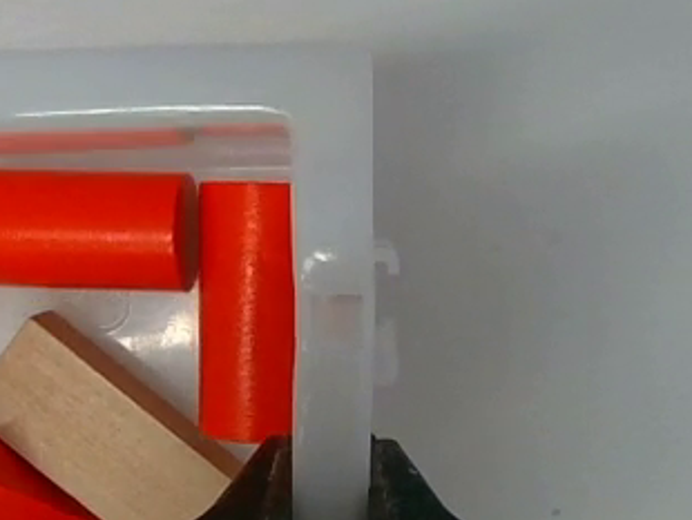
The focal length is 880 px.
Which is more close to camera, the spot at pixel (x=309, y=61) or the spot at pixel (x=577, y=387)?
The spot at pixel (x=309, y=61).
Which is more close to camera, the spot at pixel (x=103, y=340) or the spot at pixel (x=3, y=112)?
The spot at pixel (x=3, y=112).
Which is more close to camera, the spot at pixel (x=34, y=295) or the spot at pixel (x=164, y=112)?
The spot at pixel (x=164, y=112).
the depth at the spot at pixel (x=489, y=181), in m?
Around 0.210 m.
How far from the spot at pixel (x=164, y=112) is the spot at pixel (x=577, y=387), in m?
Around 0.137 m.
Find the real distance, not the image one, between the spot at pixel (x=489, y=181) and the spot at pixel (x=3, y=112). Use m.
Around 0.121 m.
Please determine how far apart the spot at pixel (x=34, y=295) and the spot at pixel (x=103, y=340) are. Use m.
Around 0.018 m.
